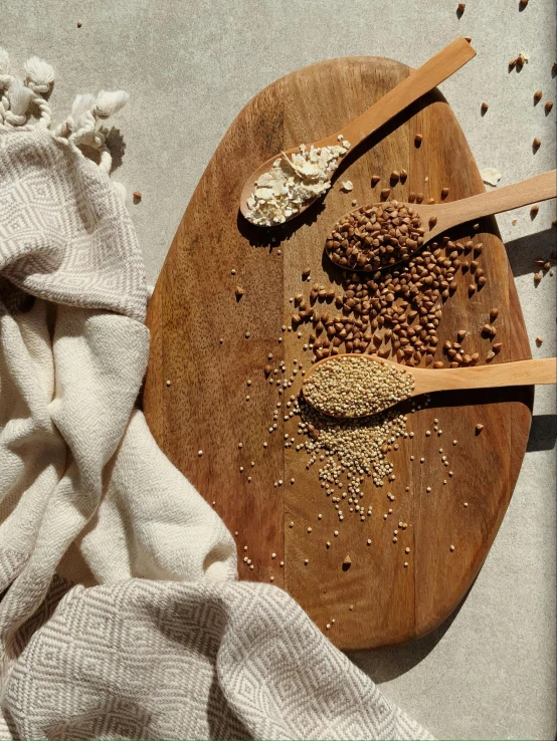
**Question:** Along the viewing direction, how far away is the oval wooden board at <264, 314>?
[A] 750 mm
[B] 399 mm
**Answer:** B

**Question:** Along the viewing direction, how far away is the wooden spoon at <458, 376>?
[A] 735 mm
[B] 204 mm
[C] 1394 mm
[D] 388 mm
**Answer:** D

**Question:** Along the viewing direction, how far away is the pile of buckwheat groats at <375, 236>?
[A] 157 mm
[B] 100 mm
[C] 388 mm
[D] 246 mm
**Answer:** C

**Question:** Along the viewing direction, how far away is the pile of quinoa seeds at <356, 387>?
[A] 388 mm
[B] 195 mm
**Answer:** A

